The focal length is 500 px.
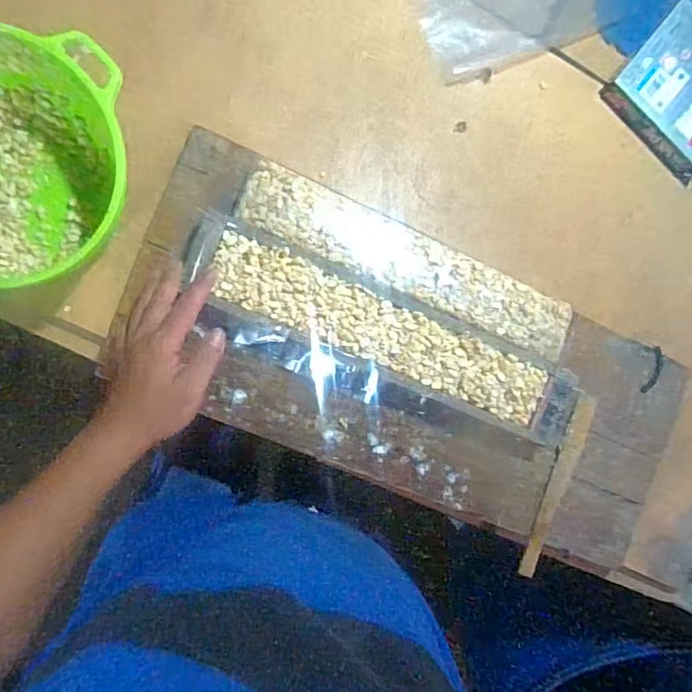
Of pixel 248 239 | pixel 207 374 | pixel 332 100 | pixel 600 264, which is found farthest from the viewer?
pixel 600 264

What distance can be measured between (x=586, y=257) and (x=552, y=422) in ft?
0.720

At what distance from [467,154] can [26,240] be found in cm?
48.6

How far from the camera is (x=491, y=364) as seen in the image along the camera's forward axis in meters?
0.540

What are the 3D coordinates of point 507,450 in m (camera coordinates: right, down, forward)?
(0.179, 0.118, 0.557)

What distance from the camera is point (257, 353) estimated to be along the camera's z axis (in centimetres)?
52.2

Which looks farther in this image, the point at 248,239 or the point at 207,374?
the point at 248,239

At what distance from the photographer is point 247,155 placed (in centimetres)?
53.6

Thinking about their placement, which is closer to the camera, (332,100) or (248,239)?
(248,239)

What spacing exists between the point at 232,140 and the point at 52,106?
17.4 centimetres

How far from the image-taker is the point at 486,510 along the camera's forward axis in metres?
0.586

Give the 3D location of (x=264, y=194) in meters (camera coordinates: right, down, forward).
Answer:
(-0.081, -0.149, 0.507)

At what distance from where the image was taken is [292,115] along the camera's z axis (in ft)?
1.810

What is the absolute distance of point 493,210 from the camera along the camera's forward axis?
2.003 feet

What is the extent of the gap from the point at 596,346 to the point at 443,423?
20.0 centimetres

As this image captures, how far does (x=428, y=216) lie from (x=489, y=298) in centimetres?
12.3

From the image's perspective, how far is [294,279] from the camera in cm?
50.9

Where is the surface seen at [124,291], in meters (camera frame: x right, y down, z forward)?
(-0.235, -0.057, 0.531)

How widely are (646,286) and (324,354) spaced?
430 millimetres

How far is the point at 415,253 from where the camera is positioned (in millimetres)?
533

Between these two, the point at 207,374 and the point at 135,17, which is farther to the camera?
the point at 135,17

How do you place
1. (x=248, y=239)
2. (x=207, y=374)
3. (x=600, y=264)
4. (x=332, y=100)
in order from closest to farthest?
(x=207, y=374) < (x=248, y=239) < (x=332, y=100) < (x=600, y=264)

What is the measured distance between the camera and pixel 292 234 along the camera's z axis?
20.06 inches
